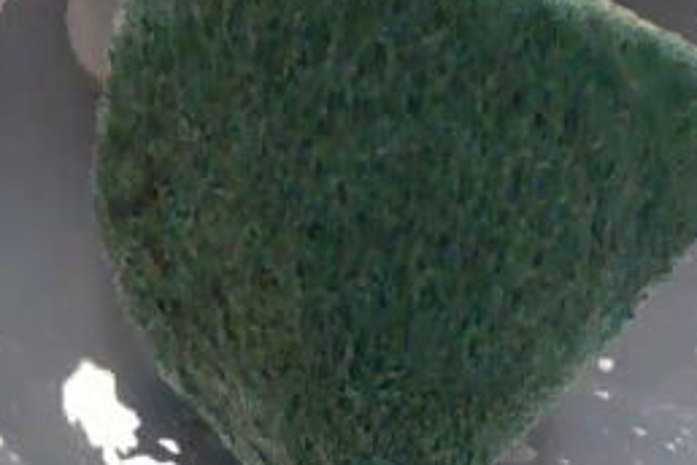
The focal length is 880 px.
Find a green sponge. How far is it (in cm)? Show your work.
Position in the image: (428, 155)
Edges: (111, 69), (549, 399)
Size in the image = sqrt((549 - 111)^2 + (399 - 69)^2) = 548 px
Physical size ≈ 5.5 cm
Depth = focal length * physical size / size in the image = 880 * 5.5 / 548 = 8.8 cm
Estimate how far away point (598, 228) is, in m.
0.085
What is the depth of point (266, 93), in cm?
8.4
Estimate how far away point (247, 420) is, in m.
0.088
